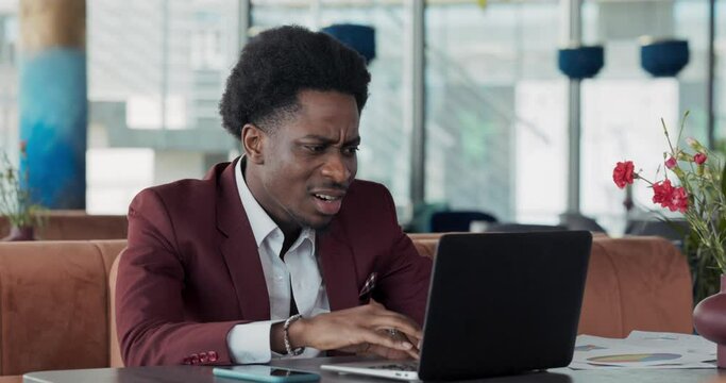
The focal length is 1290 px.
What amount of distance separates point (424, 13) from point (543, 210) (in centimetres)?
191

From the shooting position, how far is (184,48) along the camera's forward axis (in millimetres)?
8898

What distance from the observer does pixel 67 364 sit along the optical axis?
9.53 ft

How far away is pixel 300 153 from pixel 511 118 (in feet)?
26.6

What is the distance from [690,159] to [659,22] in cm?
879

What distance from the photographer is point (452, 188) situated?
33.7 ft

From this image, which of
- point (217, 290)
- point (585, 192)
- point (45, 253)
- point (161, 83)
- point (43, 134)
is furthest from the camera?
point (585, 192)

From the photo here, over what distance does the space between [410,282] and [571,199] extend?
26.5 feet

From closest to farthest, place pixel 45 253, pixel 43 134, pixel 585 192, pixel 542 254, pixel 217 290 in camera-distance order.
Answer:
pixel 542 254 < pixel 217 290 < pixel 45 253 < pixel 43 134 < pixel 585 192

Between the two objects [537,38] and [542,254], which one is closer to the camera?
[542,254]

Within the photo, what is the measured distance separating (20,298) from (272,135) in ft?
2.76

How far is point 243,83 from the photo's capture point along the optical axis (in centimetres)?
242

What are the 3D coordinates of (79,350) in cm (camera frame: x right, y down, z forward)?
(-64, 36, 292)

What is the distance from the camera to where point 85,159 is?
7.70m

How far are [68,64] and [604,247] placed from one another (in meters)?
4.73

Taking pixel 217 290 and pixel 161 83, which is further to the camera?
pixel 161 83

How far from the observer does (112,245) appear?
312 cm

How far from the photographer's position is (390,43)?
32.7 feet

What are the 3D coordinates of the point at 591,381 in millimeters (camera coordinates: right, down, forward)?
(324, 269, 1829)

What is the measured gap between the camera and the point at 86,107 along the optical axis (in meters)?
7.65

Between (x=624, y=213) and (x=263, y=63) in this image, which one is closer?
(x=263, y=63)

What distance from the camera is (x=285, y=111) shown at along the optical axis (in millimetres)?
2338

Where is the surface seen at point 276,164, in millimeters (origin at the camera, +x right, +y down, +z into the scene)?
(-156, -49, 2340)
